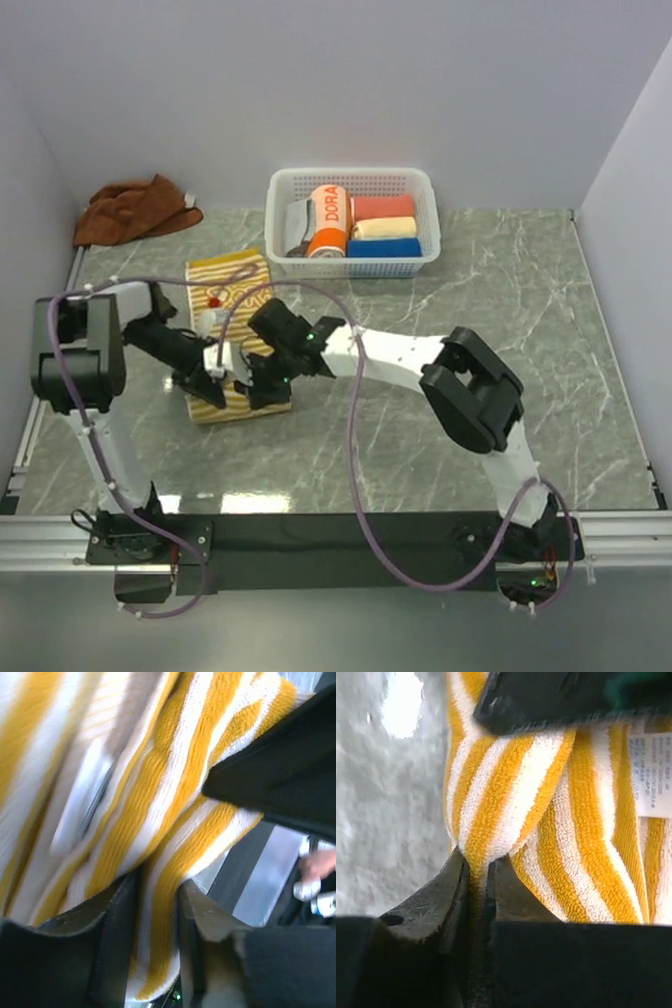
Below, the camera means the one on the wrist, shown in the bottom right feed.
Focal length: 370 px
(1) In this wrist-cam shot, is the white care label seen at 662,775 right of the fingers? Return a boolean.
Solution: true
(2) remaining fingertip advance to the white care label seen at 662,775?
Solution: 0.041m
